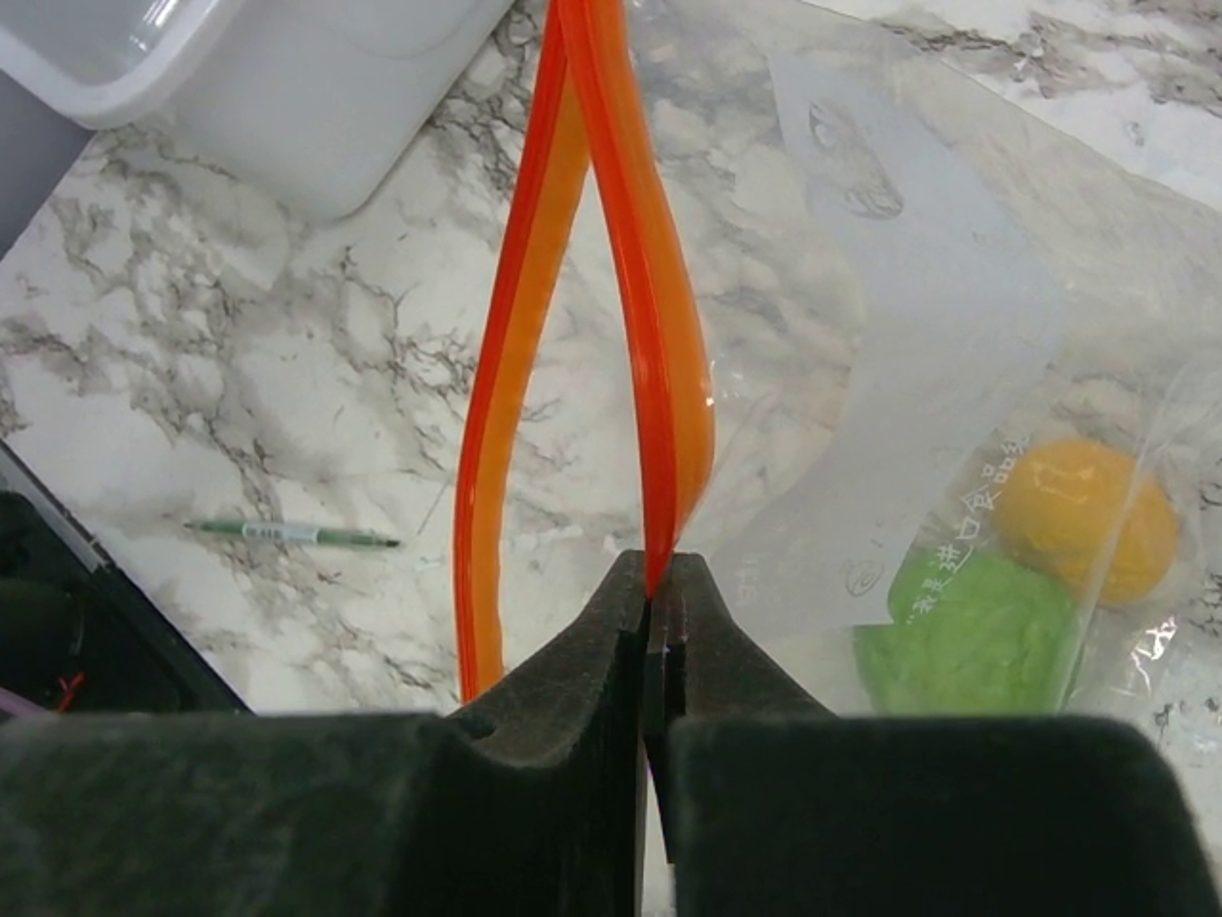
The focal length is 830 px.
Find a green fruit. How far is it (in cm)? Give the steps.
Position in the image: (970, 658)
Opposite edges: (856, 633), (1079, 633)
Span in pixels = 1079 - 856 = 223 px
Physical span: about 8.1 cm
Distance from the camera = focal length * physical span / span in pixels = 830 * 8.1 / 223 = 30.1 cm
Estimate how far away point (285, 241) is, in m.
0.479
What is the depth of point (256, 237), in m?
0.486
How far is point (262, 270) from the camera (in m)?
0.479
